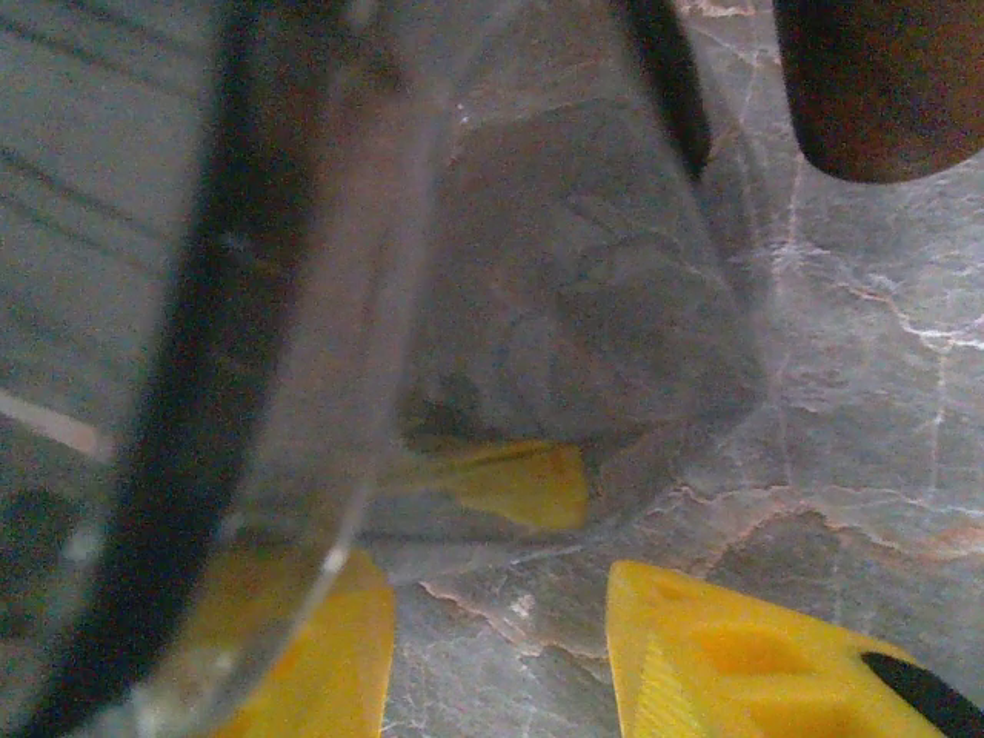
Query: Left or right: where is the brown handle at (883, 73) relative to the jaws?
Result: Right, that's it.
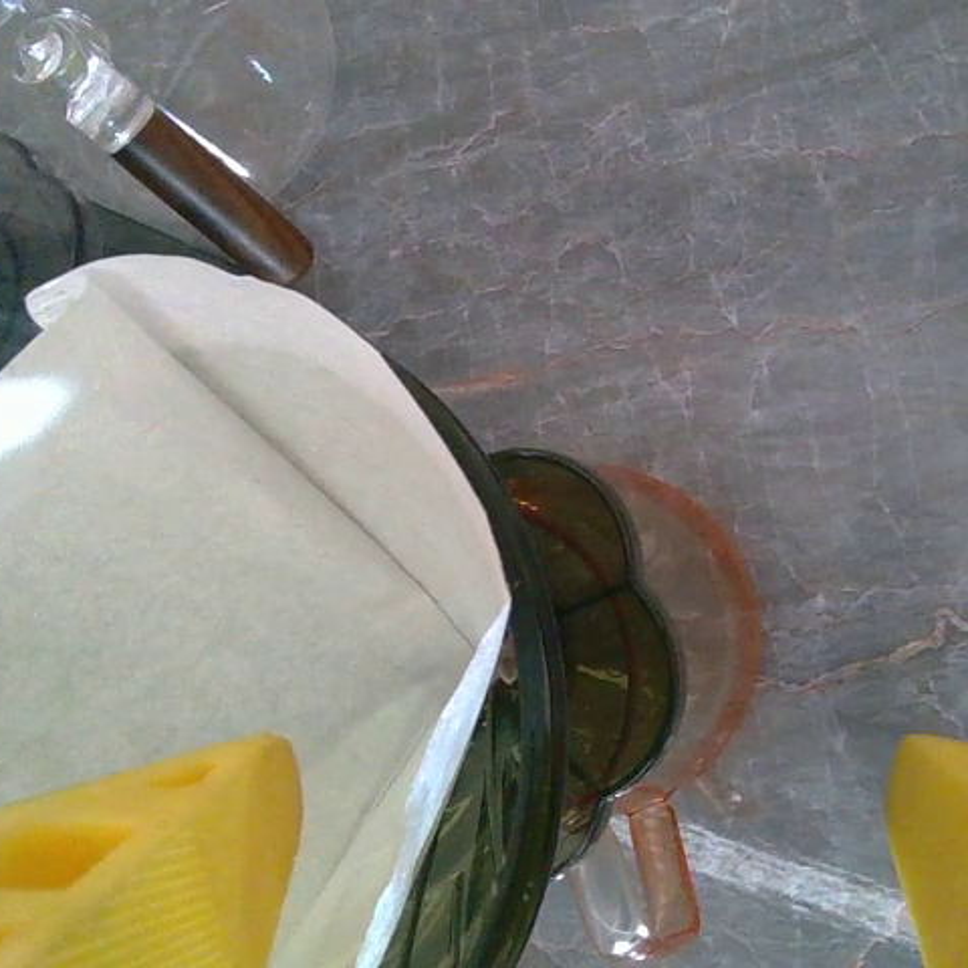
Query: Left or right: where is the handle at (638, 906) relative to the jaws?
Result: Right, that's it.
